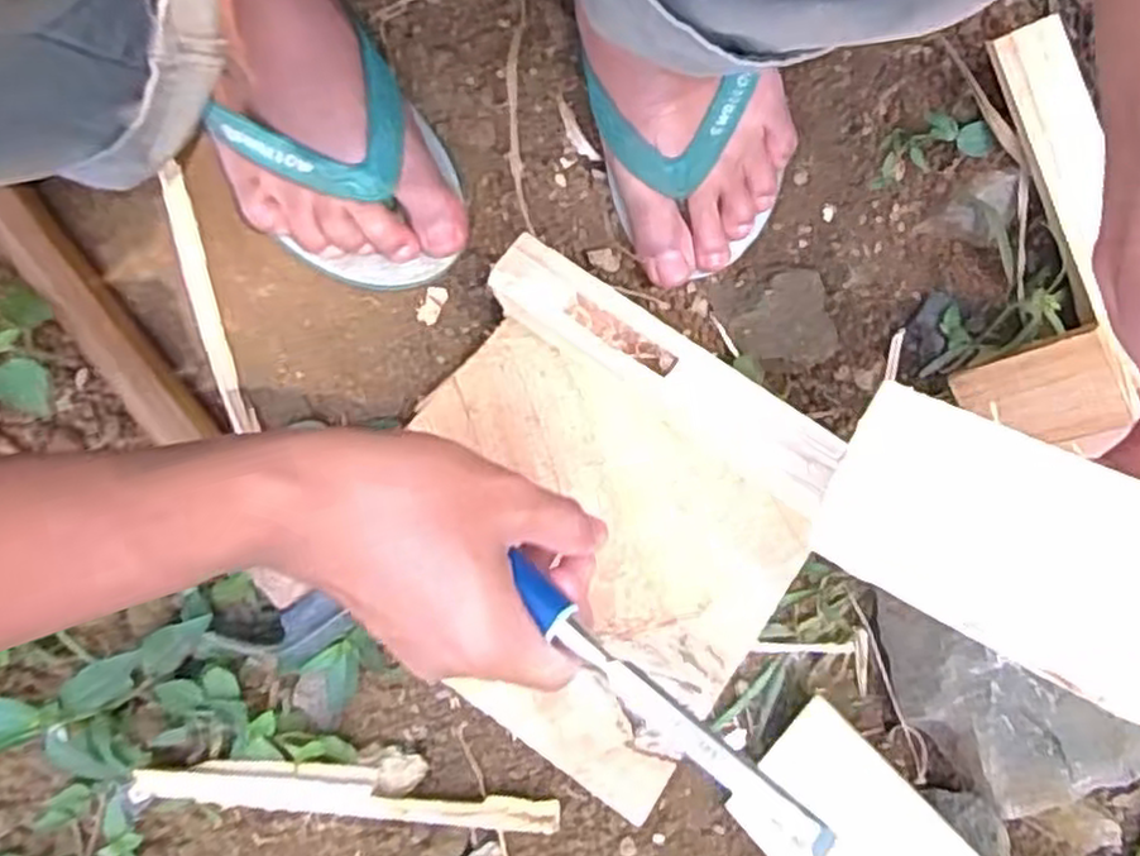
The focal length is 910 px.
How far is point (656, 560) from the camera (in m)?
0.456
